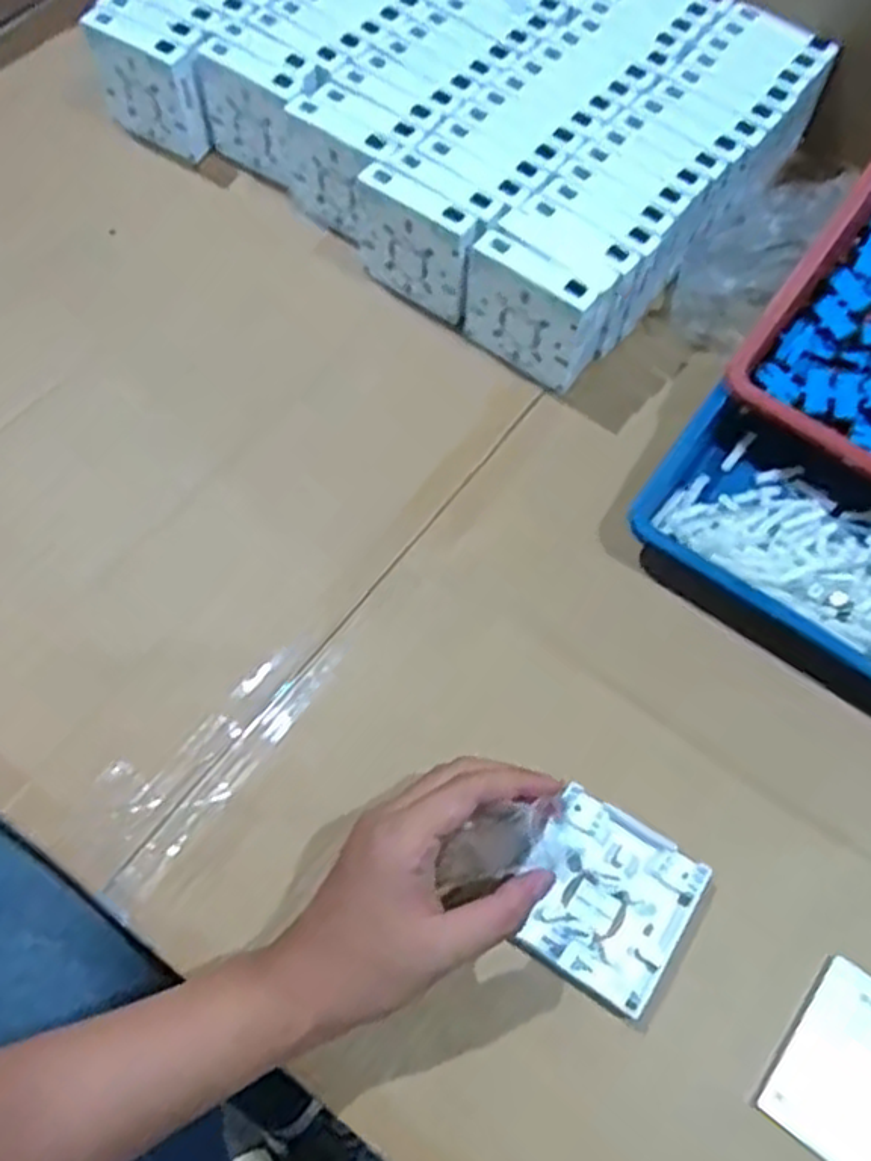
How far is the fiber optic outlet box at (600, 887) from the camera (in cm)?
49.2
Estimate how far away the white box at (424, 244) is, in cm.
66.6
